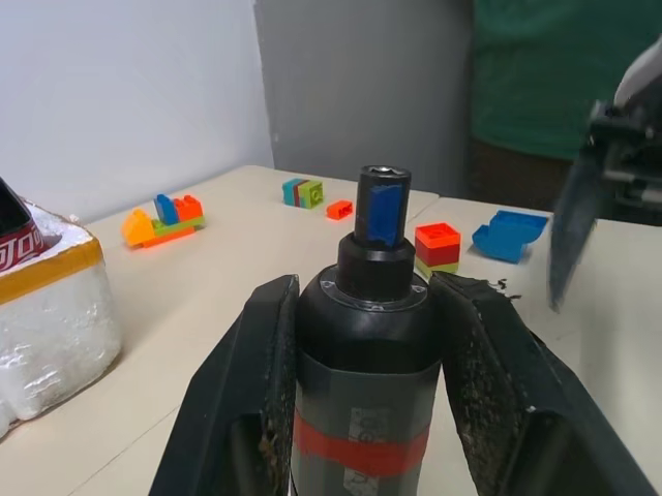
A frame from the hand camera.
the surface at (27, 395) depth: 24.7 cm
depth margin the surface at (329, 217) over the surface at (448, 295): 44.2 cm
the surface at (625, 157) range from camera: 16.1 cm
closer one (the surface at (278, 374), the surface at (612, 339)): the surface at (278, 374)
